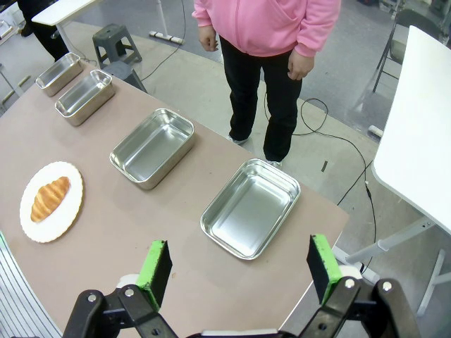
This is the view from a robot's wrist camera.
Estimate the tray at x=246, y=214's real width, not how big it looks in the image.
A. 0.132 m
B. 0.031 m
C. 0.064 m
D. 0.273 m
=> A
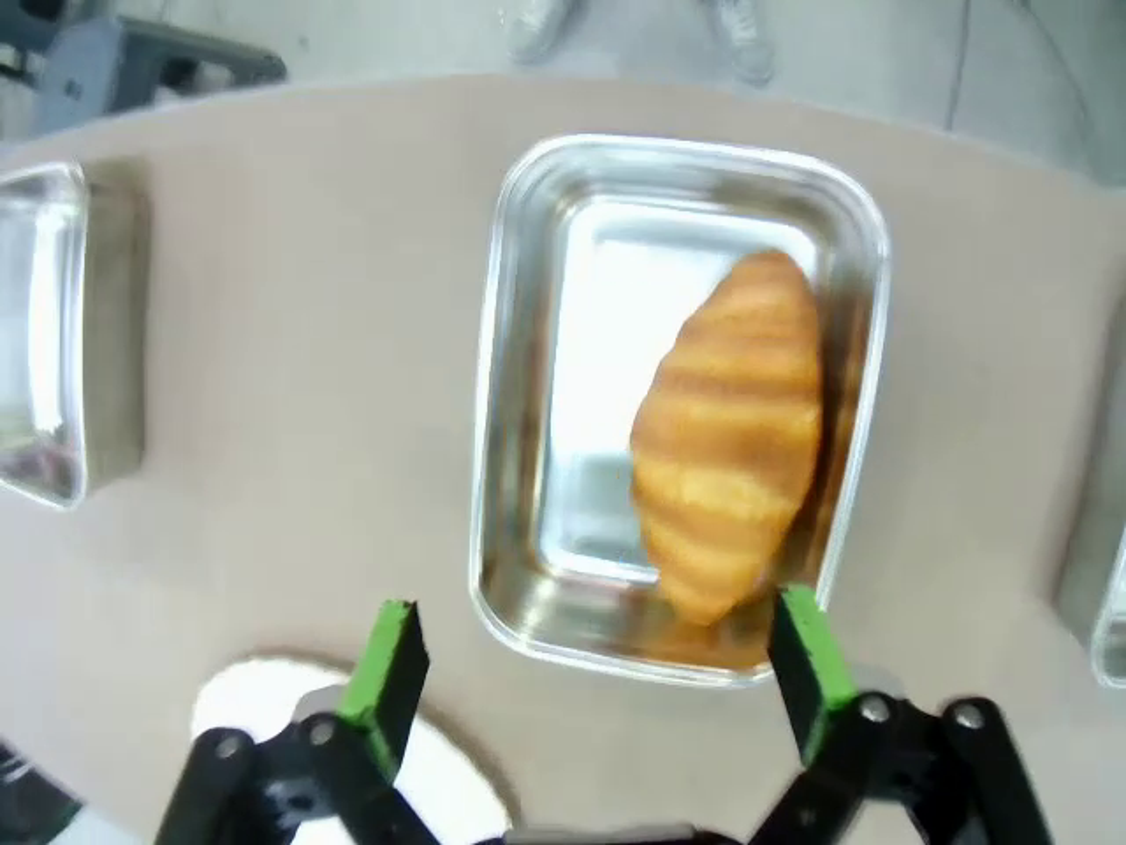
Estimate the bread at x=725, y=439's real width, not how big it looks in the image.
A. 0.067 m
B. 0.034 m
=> A
